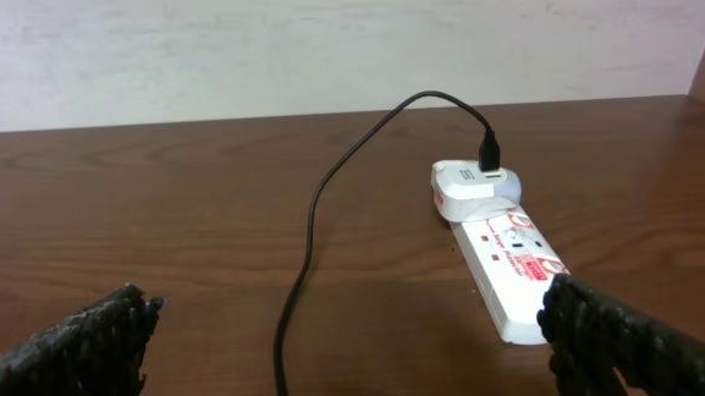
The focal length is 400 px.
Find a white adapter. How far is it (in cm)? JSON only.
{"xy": [511, 257], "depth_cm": 29.7}
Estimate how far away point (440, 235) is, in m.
0.360
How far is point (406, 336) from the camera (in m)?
0.273
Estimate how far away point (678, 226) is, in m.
0.358
